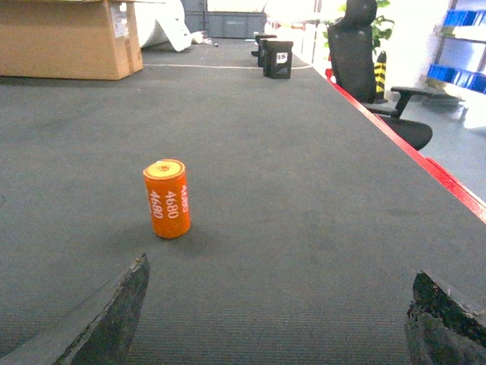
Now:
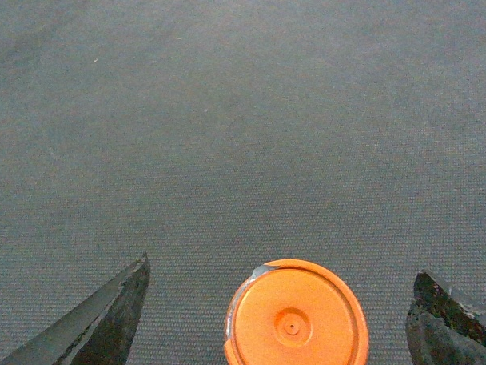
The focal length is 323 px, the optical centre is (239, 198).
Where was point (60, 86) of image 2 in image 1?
[69, 141]
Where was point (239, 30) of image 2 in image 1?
[179, 128]
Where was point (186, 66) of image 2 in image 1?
[145, 139]
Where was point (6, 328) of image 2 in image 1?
[31, 218]
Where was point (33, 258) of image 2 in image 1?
[47, 198]
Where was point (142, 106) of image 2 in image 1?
[116, 152]
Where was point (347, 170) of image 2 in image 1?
[212, 179]
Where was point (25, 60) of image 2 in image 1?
[47, 129]
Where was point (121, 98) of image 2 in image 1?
[105, 149]
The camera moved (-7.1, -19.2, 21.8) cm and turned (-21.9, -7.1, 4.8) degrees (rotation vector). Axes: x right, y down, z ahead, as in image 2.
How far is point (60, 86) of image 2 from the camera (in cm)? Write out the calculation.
Same point in image 1: (69, 141)
Lens distortion: small
Without the rotation = (69, 141) rotated by (21.9, 7.1, -4.8) degrees = (88, 21)
Shift in y = 21 - 86 = -65 px
Pixels from centre = 21 - 198 = -177 px
Depth = (focal length × move down - pixels from centre × move ahead) / shift = (323 × (-19.2) - (-177) × 21.8) / (-65) = (-6201.6 - (-3858.6)) / (-65) = -2343 / (-65) = 36.0 cm
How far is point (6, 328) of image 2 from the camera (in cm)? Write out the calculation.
Same point in image 1: (31, 218)
Lens distortion: small
Without the rotation = (31, 218) rotated by (21.9, 7.1, -4.8) degrees = (74, 110)
Shift in y = 110 - 328 = -218 px
Pixels from centre = 110 - 198 = -88 px
Depth = (focal length × move down - pixels from centre × move ahead) / shift = (323 × (-19.2) - (-88) × 21.8) / (-218) = (-6201.6 - (-1918.4)) / (-218) = -4283.2 / (-218) = 19.6 cm
